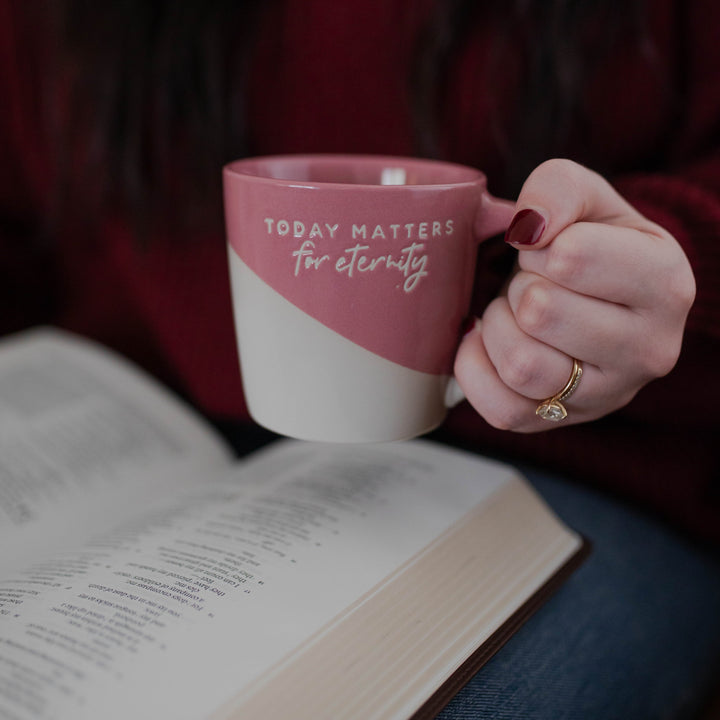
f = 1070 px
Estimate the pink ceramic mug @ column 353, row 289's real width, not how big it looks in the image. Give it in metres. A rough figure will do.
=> 0.09 metres
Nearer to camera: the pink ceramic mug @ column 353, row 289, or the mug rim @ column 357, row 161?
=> The pink ceramic mug
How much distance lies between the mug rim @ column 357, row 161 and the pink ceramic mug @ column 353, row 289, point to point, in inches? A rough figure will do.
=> 3 inches
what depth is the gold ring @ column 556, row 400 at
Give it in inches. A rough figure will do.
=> 14 inches
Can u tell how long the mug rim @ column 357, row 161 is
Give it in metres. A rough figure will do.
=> 0.09 metres
